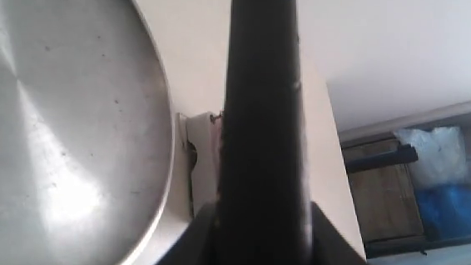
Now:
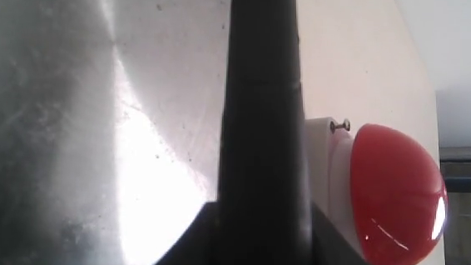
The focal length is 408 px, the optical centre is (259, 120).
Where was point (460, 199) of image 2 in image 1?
[381, 175]
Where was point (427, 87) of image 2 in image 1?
[316, 79]
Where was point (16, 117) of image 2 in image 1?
out of view
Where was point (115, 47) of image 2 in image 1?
[18, 81]
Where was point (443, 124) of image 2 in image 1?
[342, 109]
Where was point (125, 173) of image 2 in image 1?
[42, 168]
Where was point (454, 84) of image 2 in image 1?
[340, 73]
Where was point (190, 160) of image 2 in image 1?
[92, 156]
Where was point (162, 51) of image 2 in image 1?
[56, 80]
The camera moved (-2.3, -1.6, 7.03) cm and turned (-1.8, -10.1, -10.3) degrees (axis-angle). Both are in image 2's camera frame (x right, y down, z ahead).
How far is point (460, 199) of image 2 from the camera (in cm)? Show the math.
Match in image 1: (381, 175)
Lens distortion: small
With the camera's turn undone = (381, 175) rotated by (1.8, 10.1, 10.3) degrees = (452, 194)
Shift in x = 452 - 460 = -8 px, too small to triangulate
Estimated depth ≈ 340.9 cm
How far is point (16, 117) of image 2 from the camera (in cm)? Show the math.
Match in image 1: out of view, so can't triangulate
Estimated depth ≈ 9.9 cm
